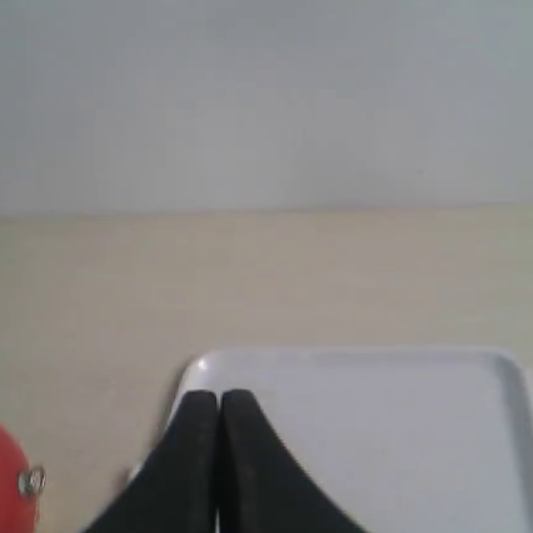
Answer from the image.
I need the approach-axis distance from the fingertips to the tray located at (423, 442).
25 centimeters forward.
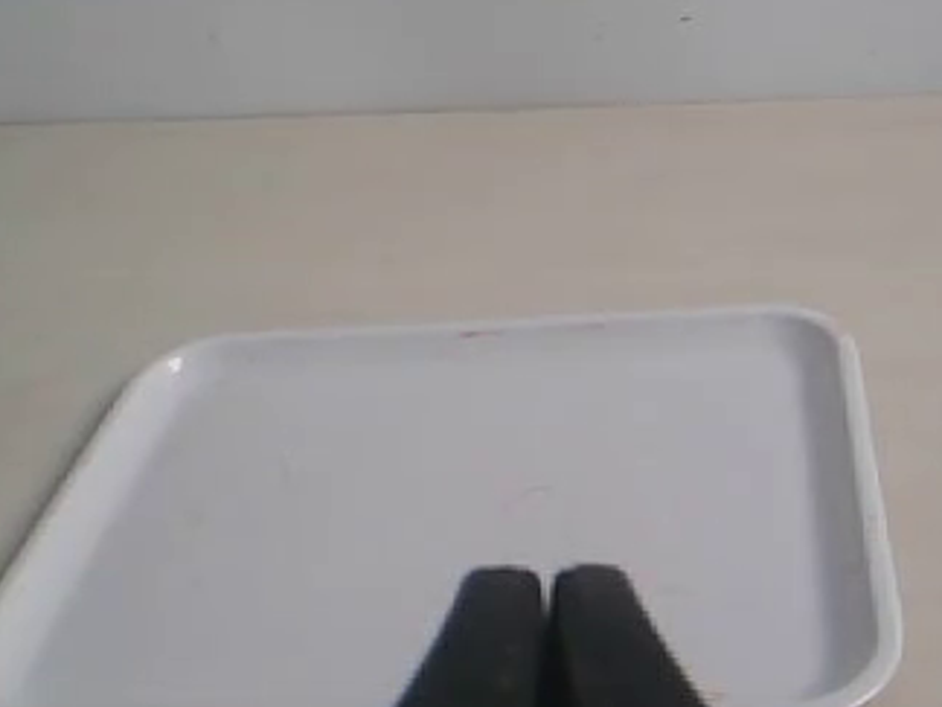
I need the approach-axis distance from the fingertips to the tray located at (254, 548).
29 centimeters forward.
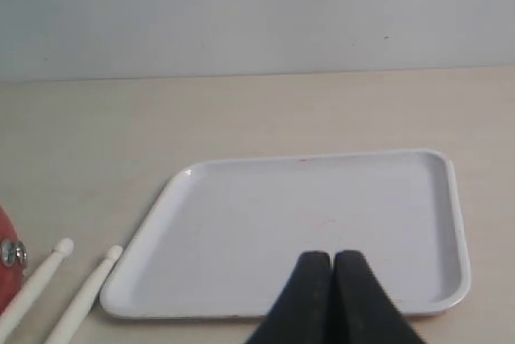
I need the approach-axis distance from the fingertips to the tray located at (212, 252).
28 centimeters forward.
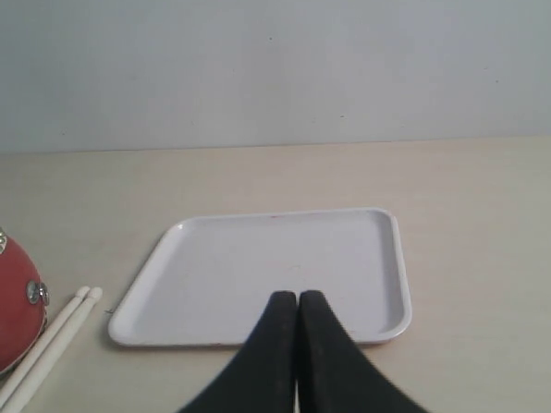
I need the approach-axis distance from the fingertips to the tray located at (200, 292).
28 centimeters forward.
